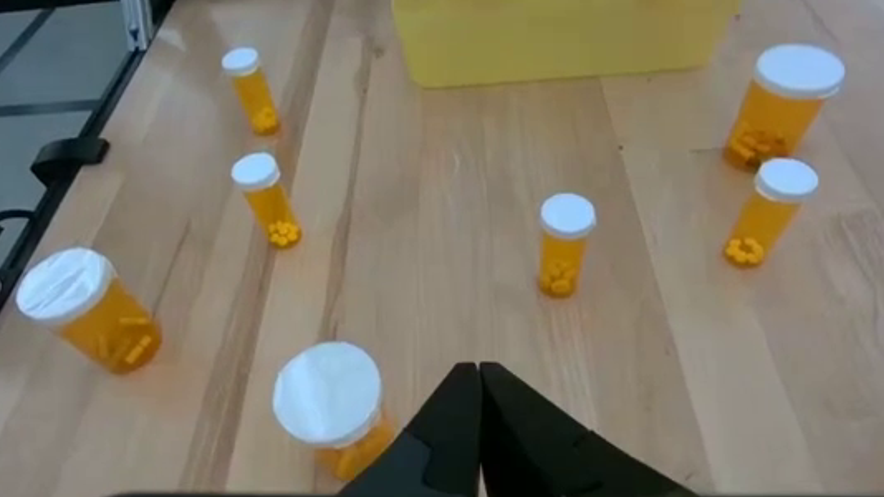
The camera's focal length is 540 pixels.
1. Is the target, the small amber medicine bottle at [797, 80], left or right of where the fingers are?
right
2. if the hand moves 5 centimetres straight ahead, does it still fall short of the white cap at [326, 388]
yes
3. Is the target, the white cap at [326, 388], left or right of where the fingers are?
left
